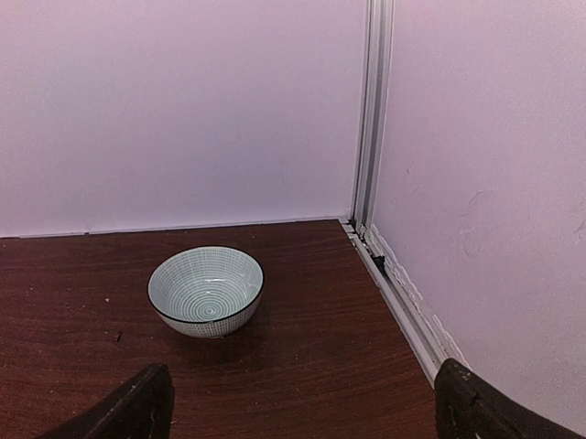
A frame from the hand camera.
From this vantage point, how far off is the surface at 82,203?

About 44.5 centimetres.

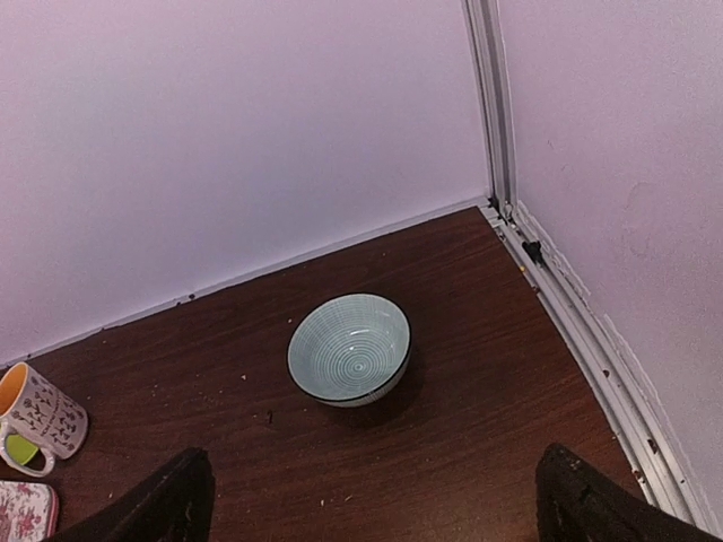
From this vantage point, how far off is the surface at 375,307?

About 35.5 centimetres.

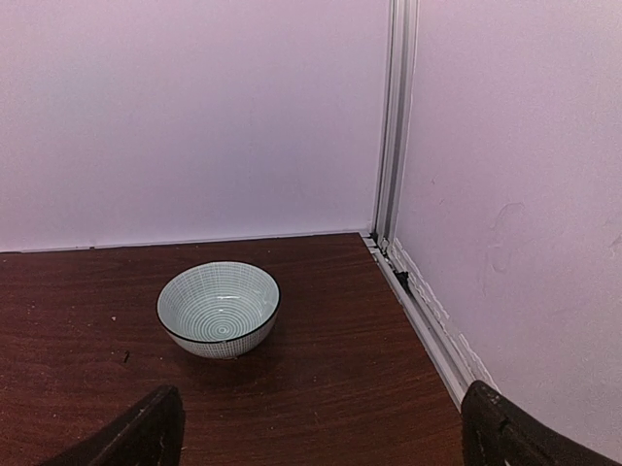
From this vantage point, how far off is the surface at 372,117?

About 45.1 centimetres.

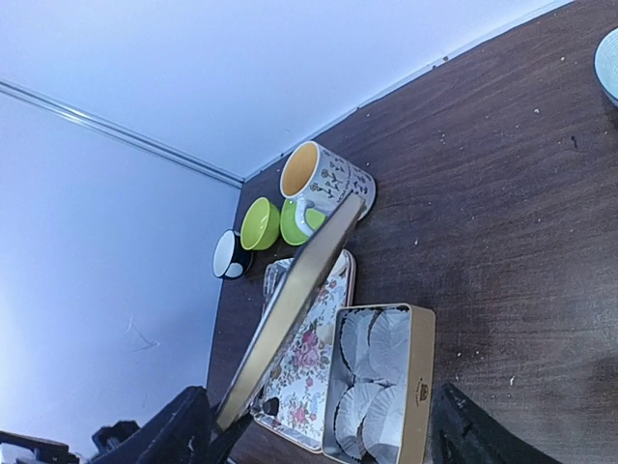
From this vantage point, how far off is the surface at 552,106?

About 29.2 centimetres.

